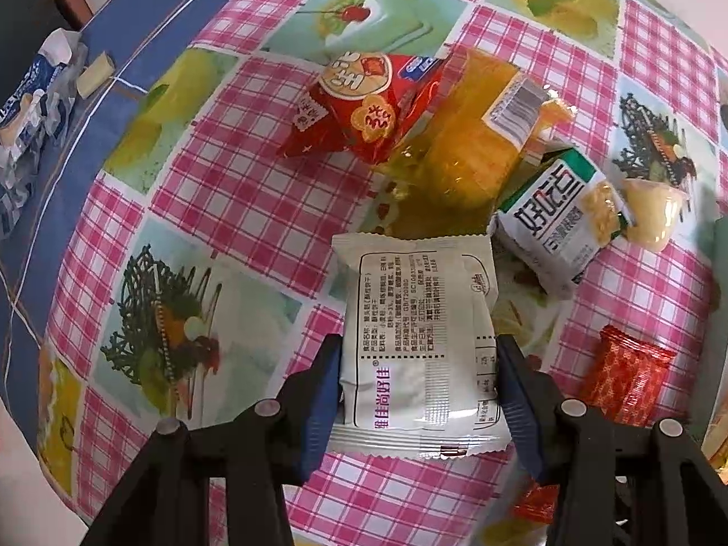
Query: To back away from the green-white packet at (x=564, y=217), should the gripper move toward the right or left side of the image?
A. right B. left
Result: B. left
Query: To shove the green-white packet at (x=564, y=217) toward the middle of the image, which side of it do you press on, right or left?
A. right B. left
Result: A. right
